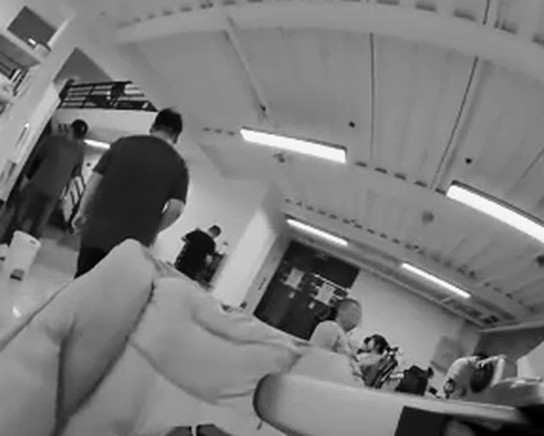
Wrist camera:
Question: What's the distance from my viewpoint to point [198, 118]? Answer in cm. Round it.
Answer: 431

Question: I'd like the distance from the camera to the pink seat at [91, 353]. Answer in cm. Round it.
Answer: 41

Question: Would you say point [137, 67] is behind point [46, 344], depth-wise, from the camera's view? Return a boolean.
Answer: true

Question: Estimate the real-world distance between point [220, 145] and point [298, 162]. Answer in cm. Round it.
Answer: 123

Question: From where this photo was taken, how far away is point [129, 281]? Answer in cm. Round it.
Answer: 54

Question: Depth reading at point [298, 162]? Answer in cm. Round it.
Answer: 417

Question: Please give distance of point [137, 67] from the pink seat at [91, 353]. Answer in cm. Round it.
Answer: 381

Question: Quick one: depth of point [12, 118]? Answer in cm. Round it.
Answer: 196

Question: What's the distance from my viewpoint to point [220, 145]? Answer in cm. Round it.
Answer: 448

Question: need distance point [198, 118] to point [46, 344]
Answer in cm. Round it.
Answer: 440

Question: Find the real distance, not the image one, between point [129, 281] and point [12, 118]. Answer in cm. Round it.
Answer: 272

